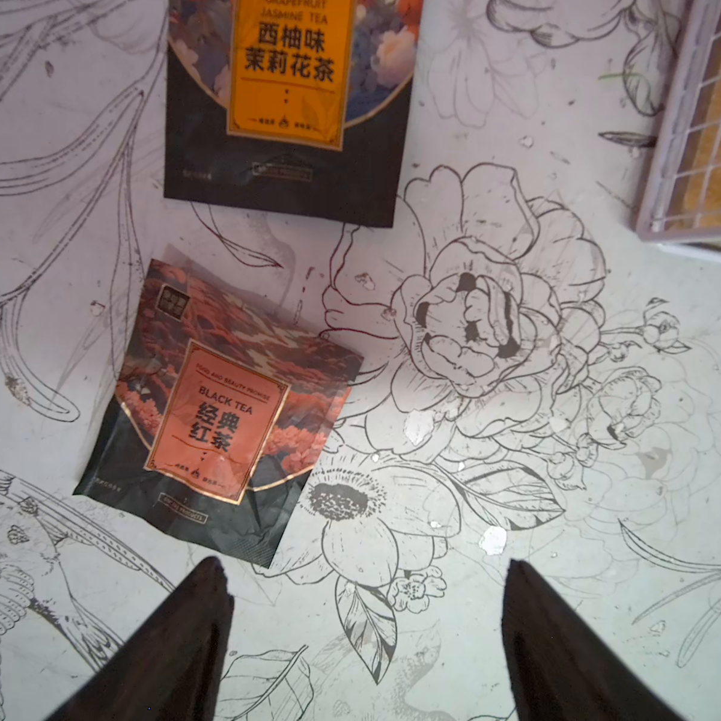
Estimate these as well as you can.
How far apart are the fingertips and the jasmine sachet @ (286, 106)? I need it in m.

From the fingertips, the distance to the jasmine sachet @ (286, 106) comes to 0.131m.

Which ways, and how much each, should the gripper shift so its fingertips land on the black-tea sachet @ (217, 425)? I need it in m.

Along the gripper's own axes, the black-tea sachet @ (217, 425) is offset from the fingertips by 0.054m left, 0.001m up and 0.056m forward.

